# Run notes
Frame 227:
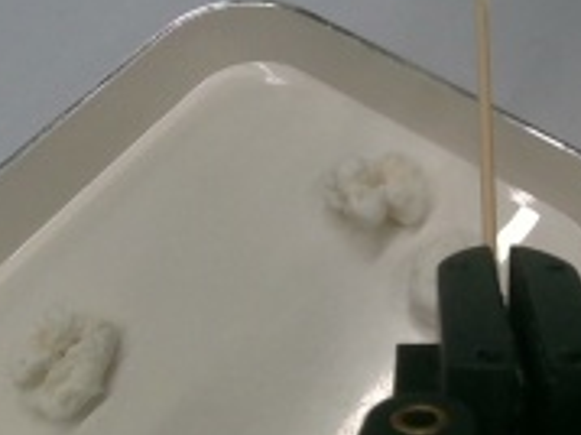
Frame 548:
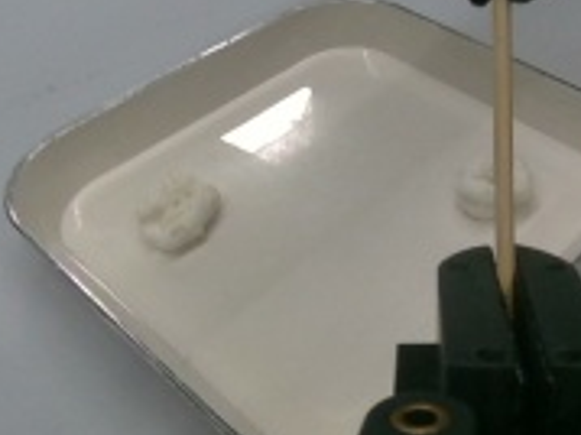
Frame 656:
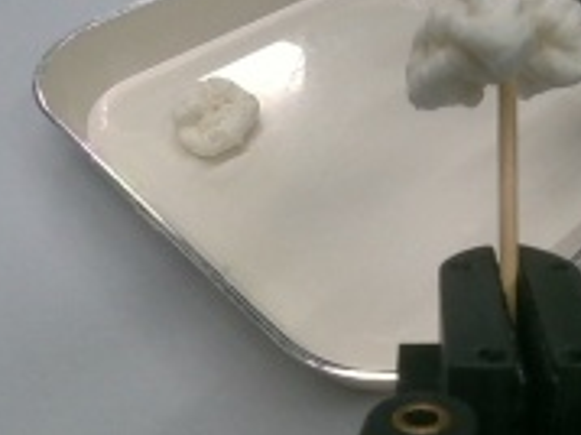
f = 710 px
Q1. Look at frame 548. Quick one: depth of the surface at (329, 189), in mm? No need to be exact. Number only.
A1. 225

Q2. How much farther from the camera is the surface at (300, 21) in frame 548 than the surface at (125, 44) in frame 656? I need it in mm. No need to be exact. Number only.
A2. 46

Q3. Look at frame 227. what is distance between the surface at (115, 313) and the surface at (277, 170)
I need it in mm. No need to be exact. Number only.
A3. 57

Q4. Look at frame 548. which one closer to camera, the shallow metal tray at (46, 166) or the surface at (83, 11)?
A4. shallow metal tray at (46, 166)

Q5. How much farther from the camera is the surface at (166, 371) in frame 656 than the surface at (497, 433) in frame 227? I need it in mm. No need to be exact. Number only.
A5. 89

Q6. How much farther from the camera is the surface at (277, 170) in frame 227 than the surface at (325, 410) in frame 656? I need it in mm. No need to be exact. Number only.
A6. 52

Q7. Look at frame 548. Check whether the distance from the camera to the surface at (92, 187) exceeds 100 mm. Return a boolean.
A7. True

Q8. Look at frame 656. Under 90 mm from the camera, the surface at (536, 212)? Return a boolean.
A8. False

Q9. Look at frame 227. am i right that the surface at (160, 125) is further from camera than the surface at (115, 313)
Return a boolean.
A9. True

